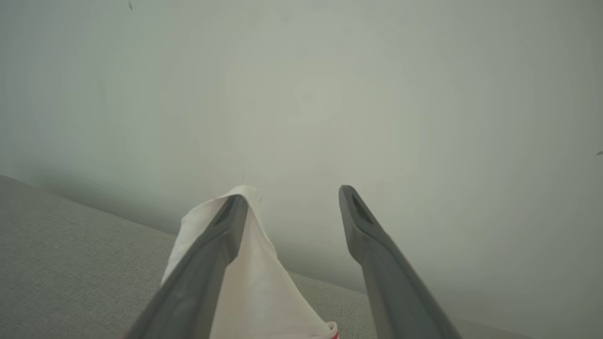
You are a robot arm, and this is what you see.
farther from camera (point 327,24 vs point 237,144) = point 237,144
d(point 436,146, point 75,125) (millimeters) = 591
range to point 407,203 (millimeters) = 332
